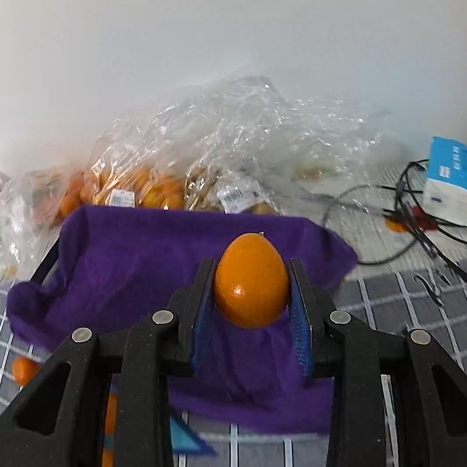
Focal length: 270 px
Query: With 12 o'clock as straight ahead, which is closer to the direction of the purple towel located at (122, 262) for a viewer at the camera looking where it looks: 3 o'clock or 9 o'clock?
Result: 9 o'clock
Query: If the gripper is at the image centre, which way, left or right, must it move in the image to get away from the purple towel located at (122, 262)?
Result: right
